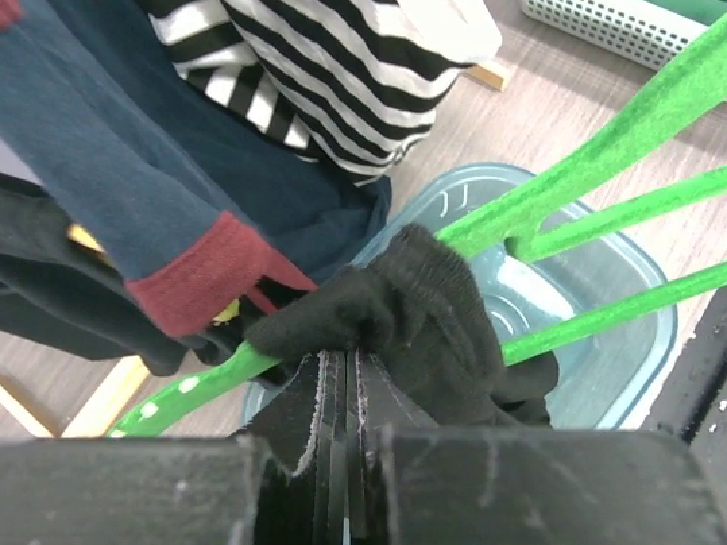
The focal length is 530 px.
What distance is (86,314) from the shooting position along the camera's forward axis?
0.258 m

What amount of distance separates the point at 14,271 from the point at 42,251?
69 millimetres

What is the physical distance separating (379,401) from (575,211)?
420 mm

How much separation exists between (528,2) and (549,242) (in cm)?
54.4

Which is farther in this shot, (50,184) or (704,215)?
(704,215)

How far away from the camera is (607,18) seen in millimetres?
528

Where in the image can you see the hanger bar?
(598, 178)

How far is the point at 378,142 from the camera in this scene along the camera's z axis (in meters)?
0.358

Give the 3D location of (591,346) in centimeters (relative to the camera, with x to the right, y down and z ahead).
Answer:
(21.8, 7.1, 50.8)

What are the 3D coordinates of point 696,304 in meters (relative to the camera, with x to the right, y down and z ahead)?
(0.321, 0.031, 0.510)

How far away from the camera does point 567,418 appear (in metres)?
0.493

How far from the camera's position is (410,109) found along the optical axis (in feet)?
1.003

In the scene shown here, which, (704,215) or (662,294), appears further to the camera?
(704,215)

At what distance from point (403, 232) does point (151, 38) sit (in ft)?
1.219

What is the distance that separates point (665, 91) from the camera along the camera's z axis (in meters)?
0.099

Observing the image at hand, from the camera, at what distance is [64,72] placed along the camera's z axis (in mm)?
117

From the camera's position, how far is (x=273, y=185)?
470 millimetres

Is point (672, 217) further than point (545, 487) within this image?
Yes

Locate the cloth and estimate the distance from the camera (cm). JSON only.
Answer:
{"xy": [389, 327], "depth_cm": 12.9}
